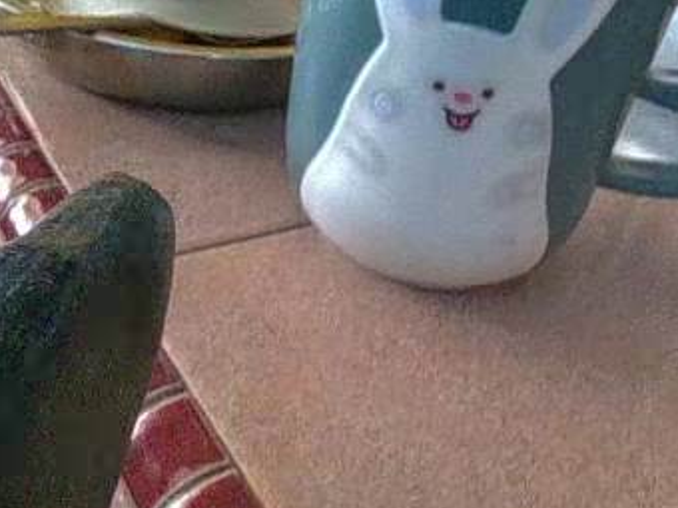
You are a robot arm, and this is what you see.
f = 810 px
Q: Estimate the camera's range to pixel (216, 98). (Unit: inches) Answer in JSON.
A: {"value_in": 9.4}
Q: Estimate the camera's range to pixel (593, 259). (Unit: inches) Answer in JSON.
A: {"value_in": 8.6}
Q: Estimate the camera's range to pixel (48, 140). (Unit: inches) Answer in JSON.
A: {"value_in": 8.7}
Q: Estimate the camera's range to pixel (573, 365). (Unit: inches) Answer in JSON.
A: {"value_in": 7.2}
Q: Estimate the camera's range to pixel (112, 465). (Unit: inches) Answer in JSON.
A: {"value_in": 3.2}
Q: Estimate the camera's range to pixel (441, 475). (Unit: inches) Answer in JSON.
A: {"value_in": 6.0}
